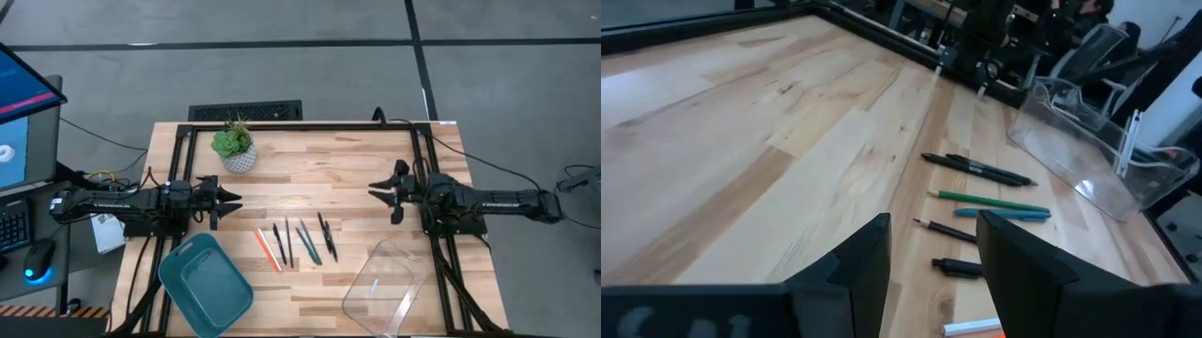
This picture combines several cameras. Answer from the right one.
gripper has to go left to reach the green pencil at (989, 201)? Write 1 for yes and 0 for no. 0
